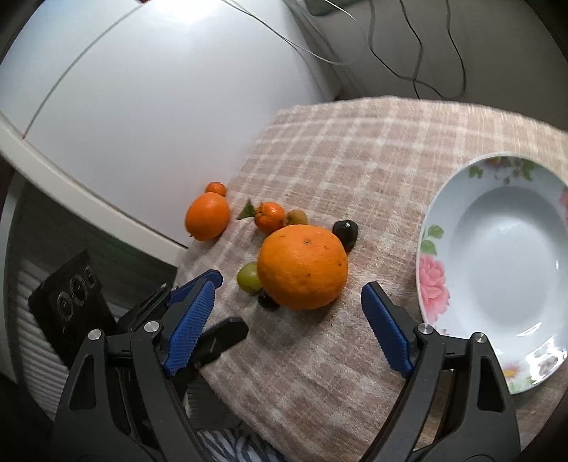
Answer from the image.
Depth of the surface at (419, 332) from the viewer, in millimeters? Around 65 millimeters
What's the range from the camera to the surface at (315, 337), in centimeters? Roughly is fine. Around 17 centimeters
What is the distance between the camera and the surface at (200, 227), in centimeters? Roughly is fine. Around 30 centimeters
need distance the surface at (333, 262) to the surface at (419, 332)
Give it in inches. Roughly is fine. Around 4 inches
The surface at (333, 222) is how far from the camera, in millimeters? Around 224 millimeters
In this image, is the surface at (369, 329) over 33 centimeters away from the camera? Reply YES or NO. NO
